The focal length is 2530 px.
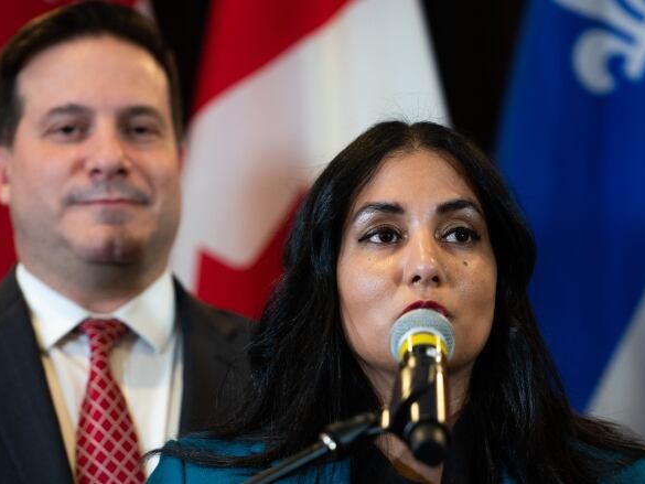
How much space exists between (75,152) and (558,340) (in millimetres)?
1675

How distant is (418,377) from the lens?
2901 mm

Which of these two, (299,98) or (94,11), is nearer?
(94,11)

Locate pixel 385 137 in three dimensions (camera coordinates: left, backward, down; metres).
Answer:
(-0.10, -4.17, -0.17)

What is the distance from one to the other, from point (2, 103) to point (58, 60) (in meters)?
0.20

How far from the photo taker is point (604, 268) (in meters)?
6.52

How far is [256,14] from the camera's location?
6.76 metres

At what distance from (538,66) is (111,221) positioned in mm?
1831

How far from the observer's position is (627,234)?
6.50 m

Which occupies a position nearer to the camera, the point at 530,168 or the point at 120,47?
the point at 120,47

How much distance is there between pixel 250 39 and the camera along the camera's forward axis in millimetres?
6753

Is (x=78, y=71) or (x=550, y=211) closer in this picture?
(x=78, y=71)

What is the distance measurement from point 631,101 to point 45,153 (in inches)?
76.8

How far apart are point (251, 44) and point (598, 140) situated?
954 millimetres

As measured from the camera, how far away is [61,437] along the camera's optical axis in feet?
15.5

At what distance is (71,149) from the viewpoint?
529cm

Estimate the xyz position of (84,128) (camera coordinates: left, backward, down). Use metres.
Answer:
(0.50, -5.36, -0.24)

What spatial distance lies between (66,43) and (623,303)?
1709 mm

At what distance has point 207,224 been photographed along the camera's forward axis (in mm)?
6469

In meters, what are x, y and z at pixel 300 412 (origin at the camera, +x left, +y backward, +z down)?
(0.04, -4.02, 0.27)

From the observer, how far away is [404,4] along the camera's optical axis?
677 centimetres
